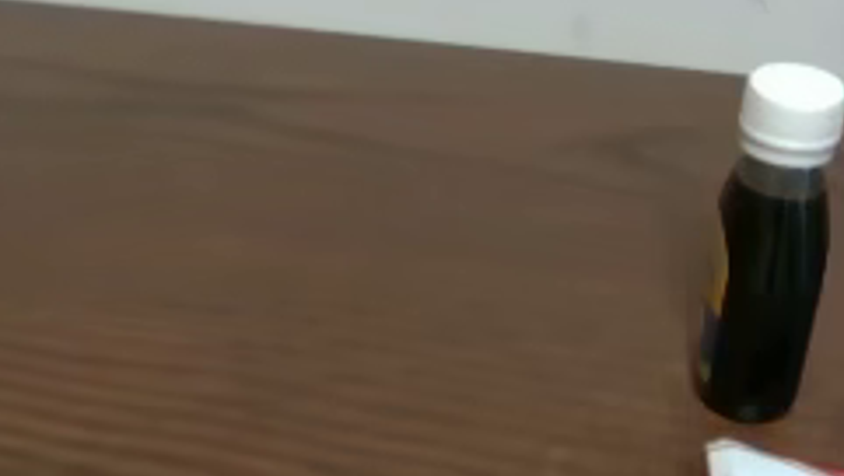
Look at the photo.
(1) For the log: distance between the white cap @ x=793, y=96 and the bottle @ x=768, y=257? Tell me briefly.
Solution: Roughly 4.9 cm.
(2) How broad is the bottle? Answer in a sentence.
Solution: I'd say 3.1 cm.
